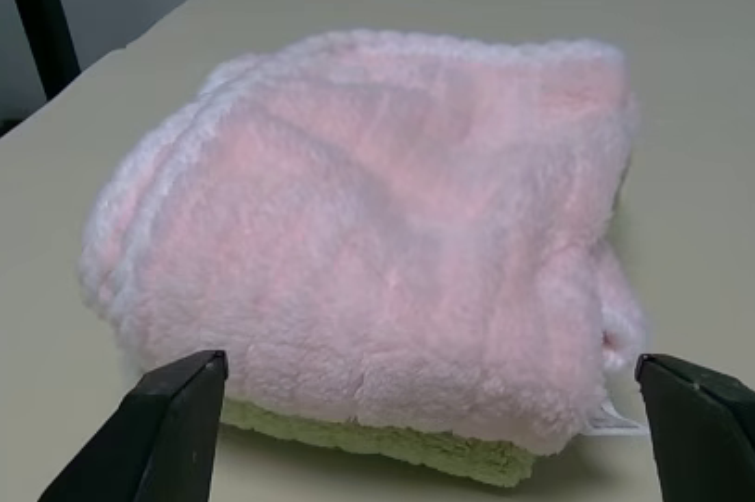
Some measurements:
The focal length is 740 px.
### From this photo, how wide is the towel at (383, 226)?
~14.3 cm

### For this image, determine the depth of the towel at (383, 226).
~17.4 cm

